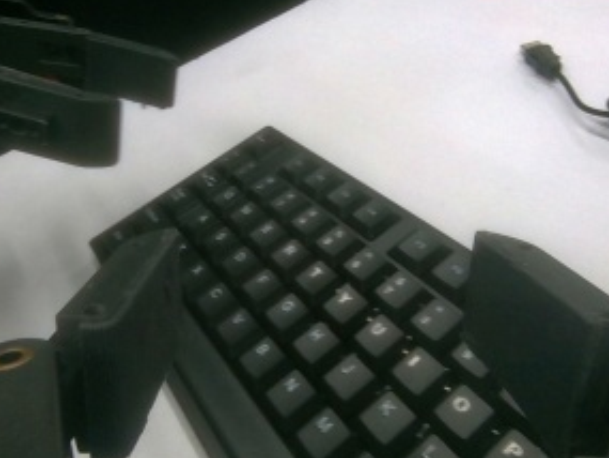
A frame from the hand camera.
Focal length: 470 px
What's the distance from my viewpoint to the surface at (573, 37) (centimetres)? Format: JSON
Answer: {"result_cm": 32.5}
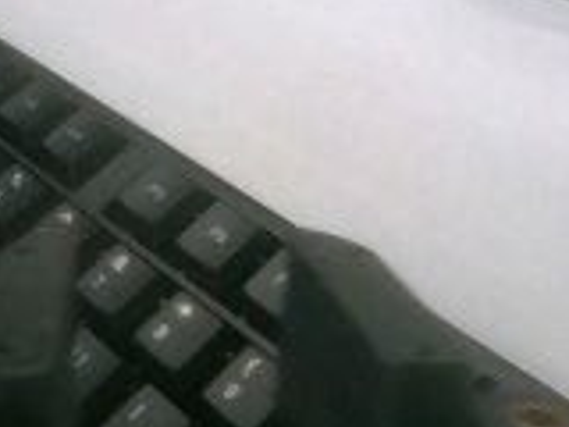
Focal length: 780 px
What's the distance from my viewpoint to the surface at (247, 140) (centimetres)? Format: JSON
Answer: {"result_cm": 21.4}
